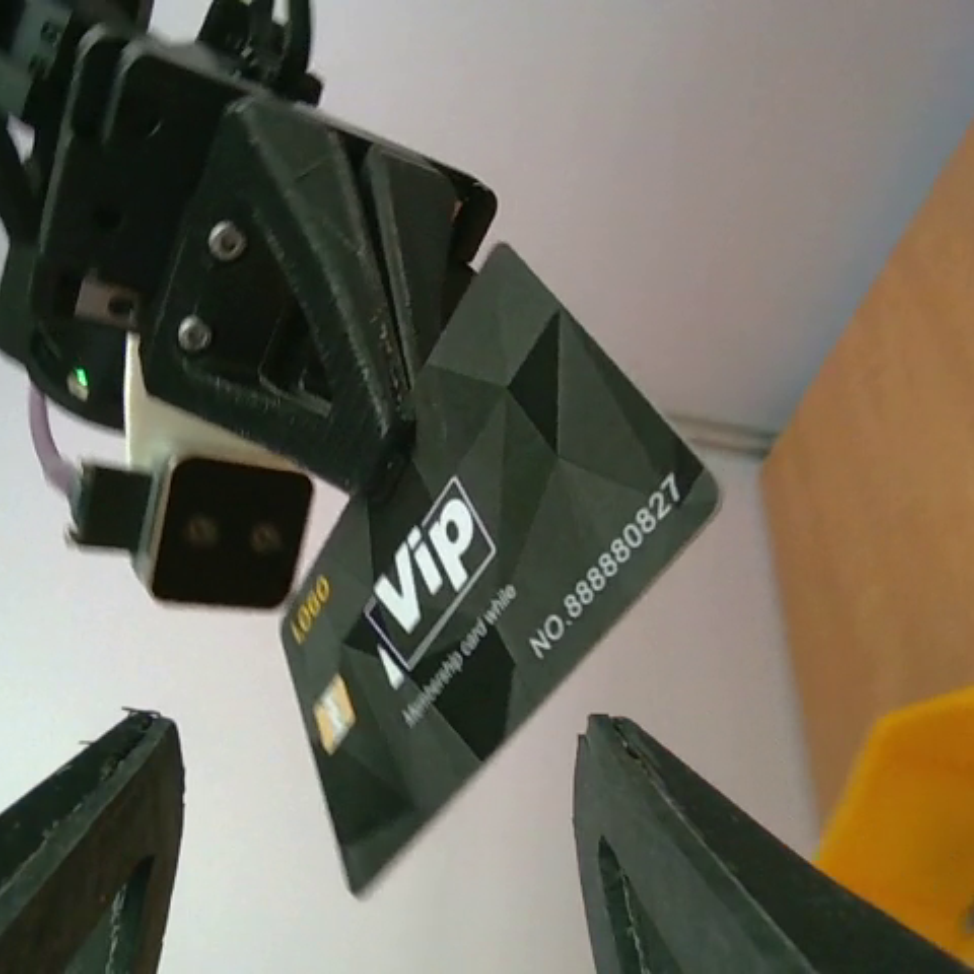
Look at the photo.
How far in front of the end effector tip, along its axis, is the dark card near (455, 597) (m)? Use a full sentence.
In the gripper's forward direction, the gap from the tips to the dark card near (455, 597) measures 0.020 m.

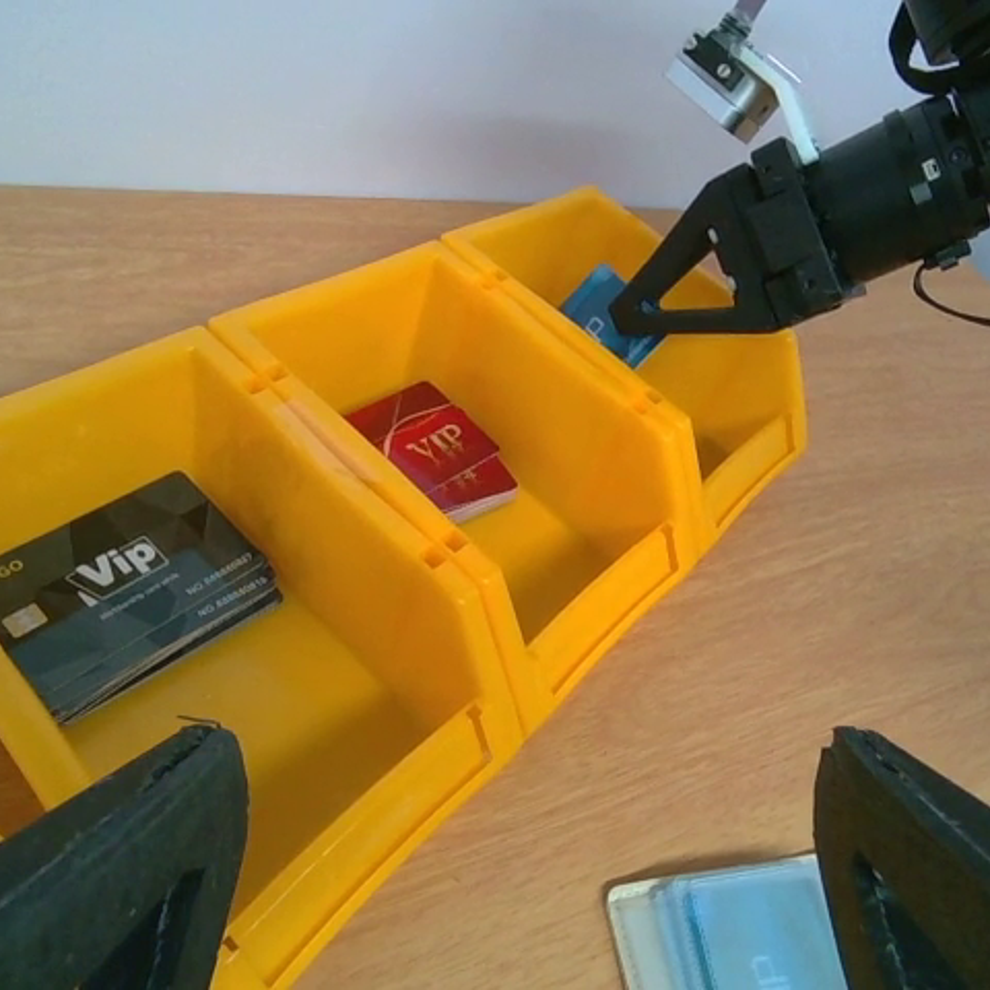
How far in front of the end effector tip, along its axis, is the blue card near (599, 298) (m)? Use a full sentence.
In the gripper's forward direction, the gap from the tips to the blue card near (599, 298) measures 0.325 m.

